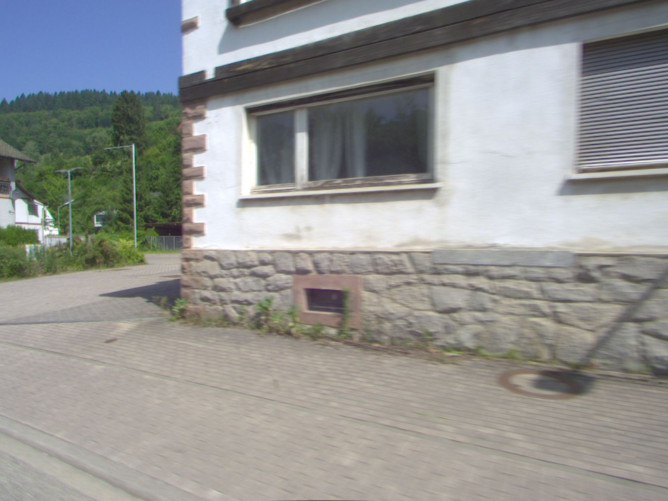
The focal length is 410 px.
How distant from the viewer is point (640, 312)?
4.19 m

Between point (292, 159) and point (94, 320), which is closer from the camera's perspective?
point (292, 159)

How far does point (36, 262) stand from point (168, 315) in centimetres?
1524

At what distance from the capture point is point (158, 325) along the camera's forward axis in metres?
6.71

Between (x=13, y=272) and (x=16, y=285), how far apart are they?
369 cm

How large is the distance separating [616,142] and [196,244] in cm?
591

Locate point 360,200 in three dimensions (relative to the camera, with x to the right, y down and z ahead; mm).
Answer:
(347, -648, 5566)

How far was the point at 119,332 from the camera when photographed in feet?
21.3

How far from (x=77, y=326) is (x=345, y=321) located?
4867 mm

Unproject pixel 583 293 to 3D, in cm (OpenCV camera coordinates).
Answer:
(262, 43, 439)

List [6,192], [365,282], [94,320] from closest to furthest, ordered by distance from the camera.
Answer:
[365,282]
[94,320]
[6,192]

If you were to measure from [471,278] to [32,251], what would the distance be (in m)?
20.7

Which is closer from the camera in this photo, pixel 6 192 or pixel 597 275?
pixel 597 275

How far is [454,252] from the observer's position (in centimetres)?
498

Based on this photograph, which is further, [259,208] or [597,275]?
[259,208]

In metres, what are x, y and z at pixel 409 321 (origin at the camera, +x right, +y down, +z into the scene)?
(0.95, 0.87, 5.20)

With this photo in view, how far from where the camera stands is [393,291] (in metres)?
5.32

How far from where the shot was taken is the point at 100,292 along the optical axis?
11.3 meters

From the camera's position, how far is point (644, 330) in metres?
4.18

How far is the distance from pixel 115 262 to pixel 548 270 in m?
22.7

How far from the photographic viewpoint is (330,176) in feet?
20.5

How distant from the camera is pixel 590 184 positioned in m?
4.44

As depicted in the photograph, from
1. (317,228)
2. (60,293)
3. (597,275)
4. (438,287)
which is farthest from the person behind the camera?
(60,293)
